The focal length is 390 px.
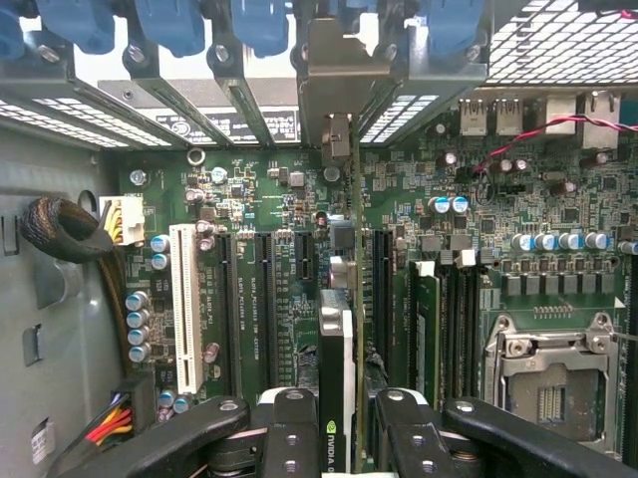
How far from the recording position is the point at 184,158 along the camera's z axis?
20.2 cm

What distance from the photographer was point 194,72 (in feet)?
0.315

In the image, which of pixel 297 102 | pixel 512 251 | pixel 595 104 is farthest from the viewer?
pixel 512 251

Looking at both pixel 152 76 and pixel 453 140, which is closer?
pixel 152 76

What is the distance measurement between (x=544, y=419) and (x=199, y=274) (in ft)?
0.678

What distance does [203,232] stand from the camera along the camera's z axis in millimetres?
197

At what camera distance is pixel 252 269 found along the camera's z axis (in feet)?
0.682

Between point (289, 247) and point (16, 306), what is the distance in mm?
118

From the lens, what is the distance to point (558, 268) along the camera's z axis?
0.697ft

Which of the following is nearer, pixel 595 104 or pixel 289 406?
pixel 289 406

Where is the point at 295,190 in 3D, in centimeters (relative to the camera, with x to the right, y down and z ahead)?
(-1.2, -2.8, 20.6)

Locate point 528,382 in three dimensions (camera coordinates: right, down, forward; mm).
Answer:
(117, 77, 215)

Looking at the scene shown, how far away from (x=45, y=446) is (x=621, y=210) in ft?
0.973

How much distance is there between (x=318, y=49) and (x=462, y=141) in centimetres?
13.0

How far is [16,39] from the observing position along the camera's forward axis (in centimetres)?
8.8

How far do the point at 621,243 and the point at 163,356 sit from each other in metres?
0.256

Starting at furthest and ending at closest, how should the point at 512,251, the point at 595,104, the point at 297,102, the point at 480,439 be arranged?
the point at 512,251 > the point at 595,104 > the point at 297,102 > the point at 480,439

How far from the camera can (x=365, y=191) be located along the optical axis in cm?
20.7

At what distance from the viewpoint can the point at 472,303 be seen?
0.211 meters

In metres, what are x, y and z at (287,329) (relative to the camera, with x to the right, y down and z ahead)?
(-0.016, 0.046, 0.211)

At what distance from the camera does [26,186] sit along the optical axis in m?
0.146

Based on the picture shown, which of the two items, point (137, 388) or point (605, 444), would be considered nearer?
point (137, 388)

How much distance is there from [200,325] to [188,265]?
3.5 cm
